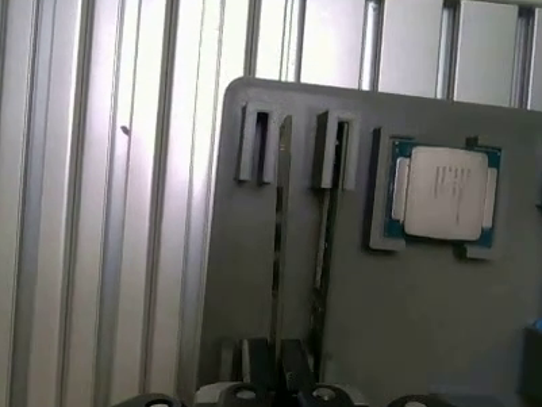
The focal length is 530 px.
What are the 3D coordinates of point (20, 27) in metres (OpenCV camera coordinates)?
(-0.120, -0.084, 0.246)

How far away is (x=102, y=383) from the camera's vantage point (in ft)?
0.833

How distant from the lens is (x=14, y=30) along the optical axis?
24.5 cm

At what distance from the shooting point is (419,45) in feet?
0.894

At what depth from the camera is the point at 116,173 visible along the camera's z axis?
0.254 meters

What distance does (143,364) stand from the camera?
0.257 meters

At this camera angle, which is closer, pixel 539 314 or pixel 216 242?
pixel 216 242

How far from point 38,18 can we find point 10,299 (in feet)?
0.448

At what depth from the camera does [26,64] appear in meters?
0.247

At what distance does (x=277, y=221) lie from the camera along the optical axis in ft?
0.832

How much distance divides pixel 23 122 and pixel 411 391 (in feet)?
0.751

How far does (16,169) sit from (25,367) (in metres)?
0.096

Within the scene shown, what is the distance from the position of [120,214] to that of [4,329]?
0.258 ft

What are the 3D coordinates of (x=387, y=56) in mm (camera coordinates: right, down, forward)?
(58, -74, 270)

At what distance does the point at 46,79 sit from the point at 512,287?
25.0 cm

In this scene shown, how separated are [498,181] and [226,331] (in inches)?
5.76

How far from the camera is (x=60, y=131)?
24.9 centimetres

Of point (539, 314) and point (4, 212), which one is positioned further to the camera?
point (539, 314)

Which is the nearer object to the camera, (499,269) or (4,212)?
(4,212)

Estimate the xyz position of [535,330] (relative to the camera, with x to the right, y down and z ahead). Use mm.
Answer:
(128, 62, 266)

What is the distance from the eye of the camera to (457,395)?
26.7 cm
